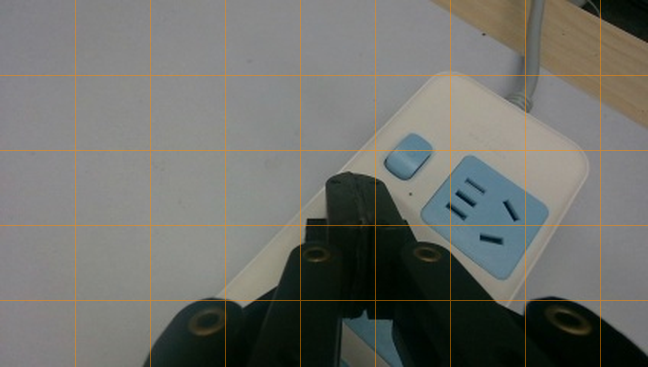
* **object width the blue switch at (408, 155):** 12 millimeters.
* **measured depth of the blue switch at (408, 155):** 120 millimeters.
